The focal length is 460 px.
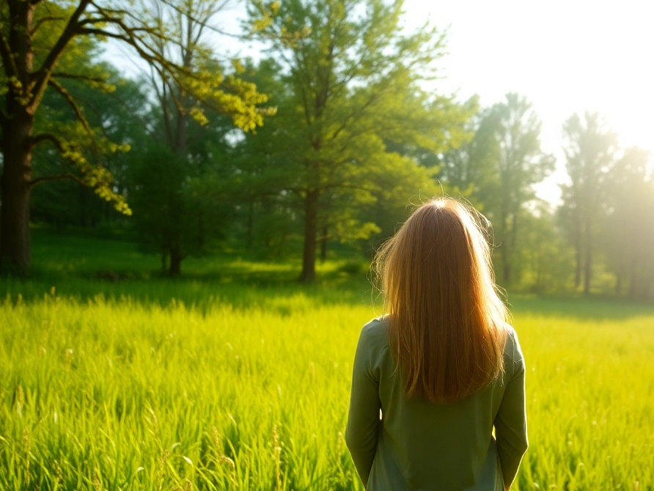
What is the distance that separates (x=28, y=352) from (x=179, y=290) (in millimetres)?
5625

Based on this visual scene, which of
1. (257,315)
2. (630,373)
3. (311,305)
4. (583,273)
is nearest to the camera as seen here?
(630,373)

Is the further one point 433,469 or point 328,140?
point 328,140

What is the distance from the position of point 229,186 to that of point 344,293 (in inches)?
198

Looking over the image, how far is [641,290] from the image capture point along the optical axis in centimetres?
3275

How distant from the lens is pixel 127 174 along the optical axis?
1704cm

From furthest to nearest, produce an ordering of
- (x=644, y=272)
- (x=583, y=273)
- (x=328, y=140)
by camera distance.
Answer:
(x=583, y=273) → (x=644, y=272) → (x=328, y=140)

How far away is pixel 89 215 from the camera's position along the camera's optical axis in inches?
1579

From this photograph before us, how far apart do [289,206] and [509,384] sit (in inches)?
627

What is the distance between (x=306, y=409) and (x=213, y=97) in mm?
8659

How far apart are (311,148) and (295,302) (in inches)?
237

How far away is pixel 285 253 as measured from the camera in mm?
17539

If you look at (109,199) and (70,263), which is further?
(70,263)

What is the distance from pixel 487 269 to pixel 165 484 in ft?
6.70

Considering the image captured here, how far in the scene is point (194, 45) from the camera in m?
9.95

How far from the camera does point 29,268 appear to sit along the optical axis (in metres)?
10.7

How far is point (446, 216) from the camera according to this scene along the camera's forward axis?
1518mm

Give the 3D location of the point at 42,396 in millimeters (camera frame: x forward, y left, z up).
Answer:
(3412, 2033, -1084)

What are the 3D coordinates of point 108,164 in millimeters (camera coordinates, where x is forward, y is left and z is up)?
(38975, 17949, 6664)

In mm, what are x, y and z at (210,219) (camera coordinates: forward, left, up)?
(16302, 4034, 903)

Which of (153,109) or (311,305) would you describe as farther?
(153,109)

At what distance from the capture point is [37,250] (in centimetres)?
2096

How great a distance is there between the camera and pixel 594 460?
3.22m
